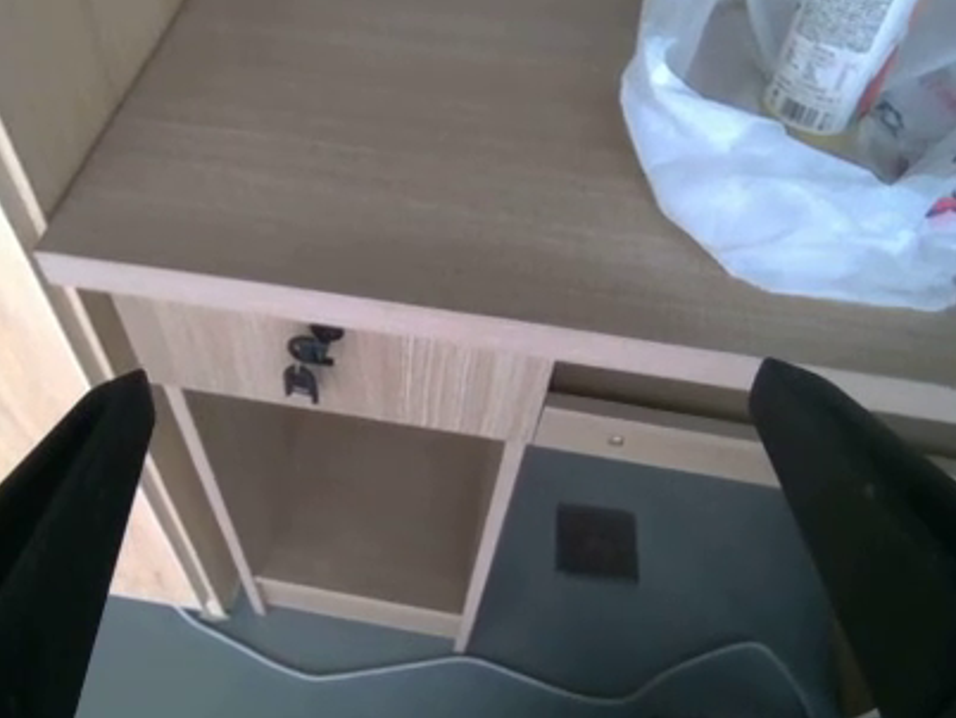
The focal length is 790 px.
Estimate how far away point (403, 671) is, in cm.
105.1
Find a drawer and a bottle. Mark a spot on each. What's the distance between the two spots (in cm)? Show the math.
Drawer: at (426, 383), depth ≈ 53.5 cm
Bottle: at (847, 27), depth ≈ 46.3 cm
Difference in the image plane ≈ 32.1 cm
Depth difference = 53.5 − 46.3 = 7.2 cm
Total distance = √(difference in the image plane² + depth difference²) = √(32.1² + 7.2²) = 32.9 cm
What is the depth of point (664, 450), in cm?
55.4
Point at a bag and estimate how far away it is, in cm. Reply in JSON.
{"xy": [859, 229], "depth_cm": 40.7}
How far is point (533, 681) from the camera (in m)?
1.046
